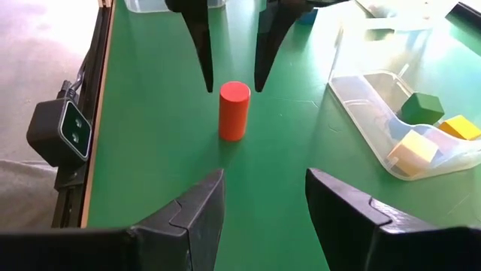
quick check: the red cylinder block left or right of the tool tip It's left for the red cylinder block.
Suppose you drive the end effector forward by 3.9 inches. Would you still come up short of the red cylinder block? yes
